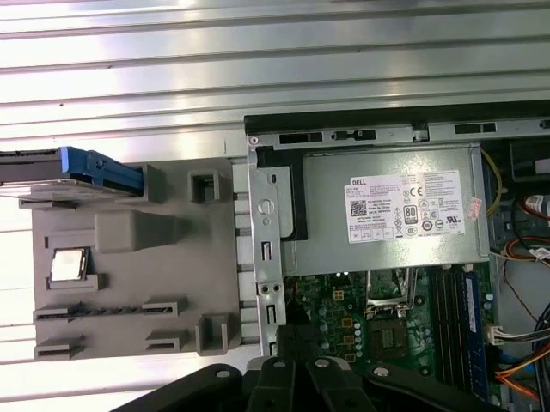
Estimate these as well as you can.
| width across the square chip at [387, 334] | 0.038 m |
